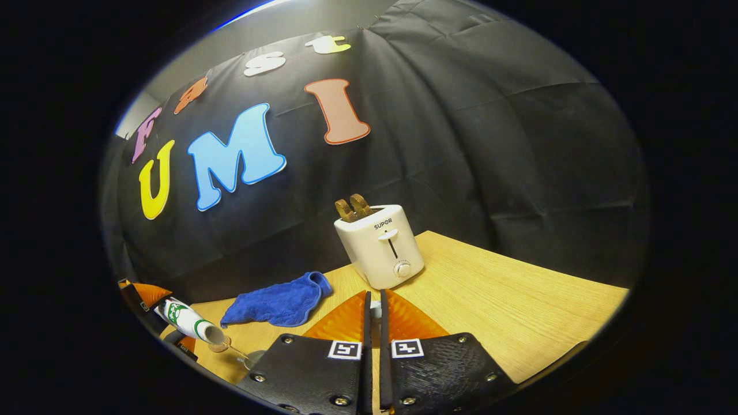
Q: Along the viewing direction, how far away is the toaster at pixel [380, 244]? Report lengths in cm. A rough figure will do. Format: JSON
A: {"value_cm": 30}
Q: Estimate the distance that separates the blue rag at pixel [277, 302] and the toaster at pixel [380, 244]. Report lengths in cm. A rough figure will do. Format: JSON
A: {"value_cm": 30}
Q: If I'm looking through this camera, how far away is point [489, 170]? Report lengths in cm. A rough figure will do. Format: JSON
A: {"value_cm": 39}
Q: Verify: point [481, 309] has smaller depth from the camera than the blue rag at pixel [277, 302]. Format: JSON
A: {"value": true}
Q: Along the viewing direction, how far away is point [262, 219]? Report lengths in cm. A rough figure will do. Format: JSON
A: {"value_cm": 47}
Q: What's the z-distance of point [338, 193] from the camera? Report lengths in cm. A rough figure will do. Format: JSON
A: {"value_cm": 54}
